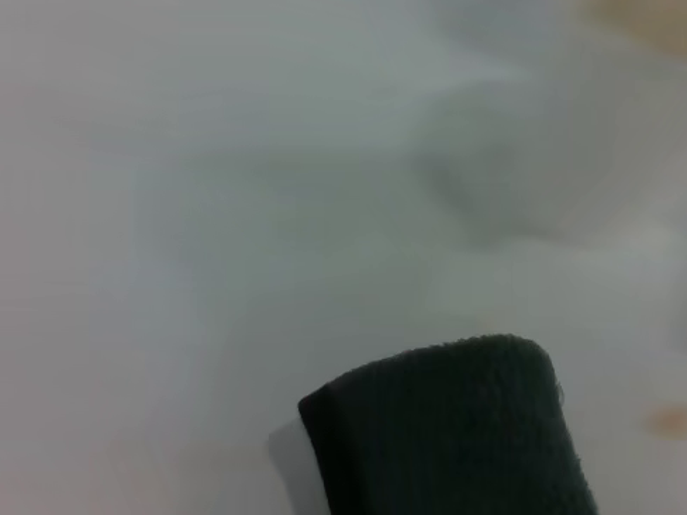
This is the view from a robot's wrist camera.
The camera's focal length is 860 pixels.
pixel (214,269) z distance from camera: 0.26 m.
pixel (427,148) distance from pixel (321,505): 0.13 m.
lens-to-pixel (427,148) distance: 0.29 m.
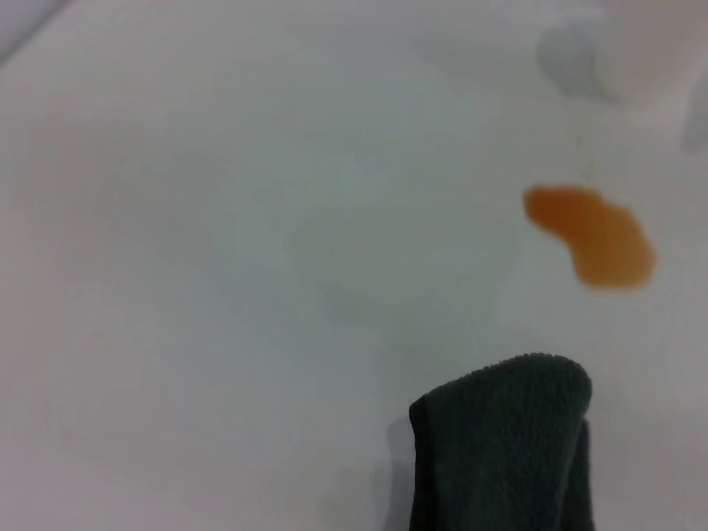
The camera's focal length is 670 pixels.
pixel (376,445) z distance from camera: 0.26 m.
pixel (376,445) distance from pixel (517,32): 0.27 m.
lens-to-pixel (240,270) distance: 0.30 m.
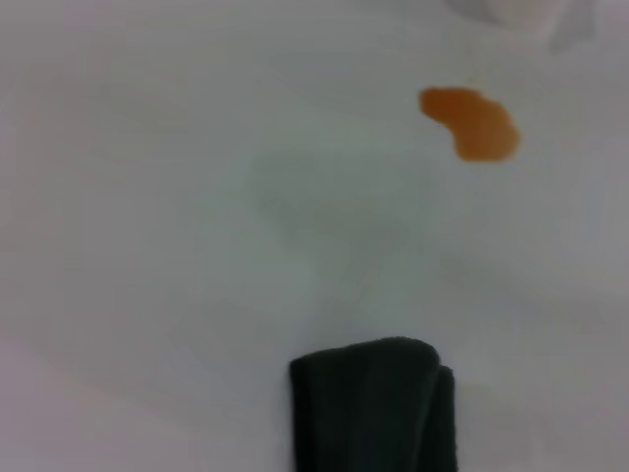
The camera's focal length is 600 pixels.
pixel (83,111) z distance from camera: 0.35 m.
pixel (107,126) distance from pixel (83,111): 0.02 m.
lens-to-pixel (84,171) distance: 0.33 m.
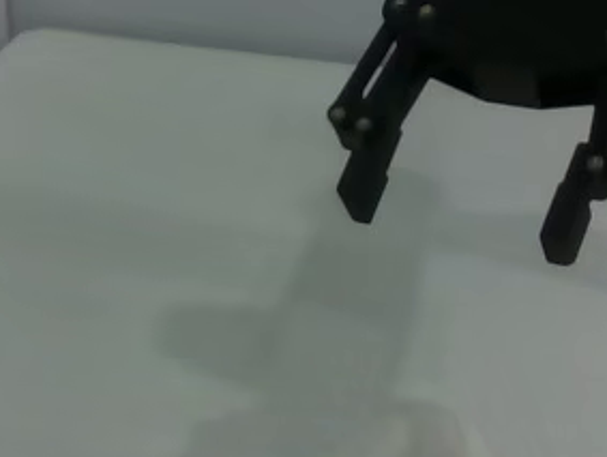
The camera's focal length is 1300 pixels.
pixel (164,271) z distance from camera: 0.68 m.
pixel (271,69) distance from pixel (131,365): 0.39 m.
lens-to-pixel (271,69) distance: 0.94 m.
